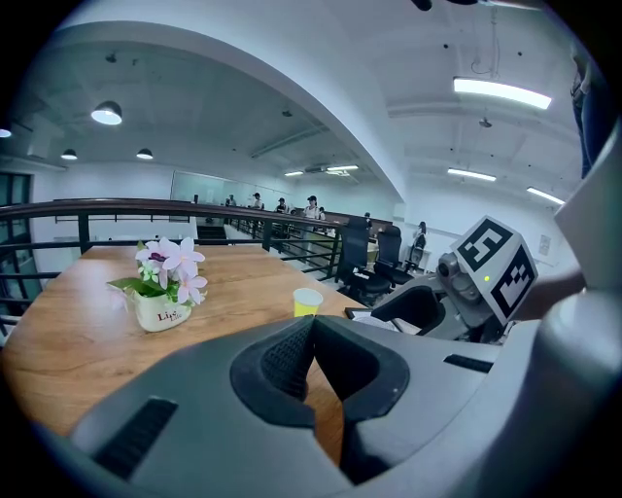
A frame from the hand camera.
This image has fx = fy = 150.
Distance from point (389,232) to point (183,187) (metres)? 6.52
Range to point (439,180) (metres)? 3.75
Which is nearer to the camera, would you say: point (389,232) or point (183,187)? point (389,232)
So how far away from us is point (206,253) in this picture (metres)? 0.65
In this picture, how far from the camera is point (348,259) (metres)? 1.78
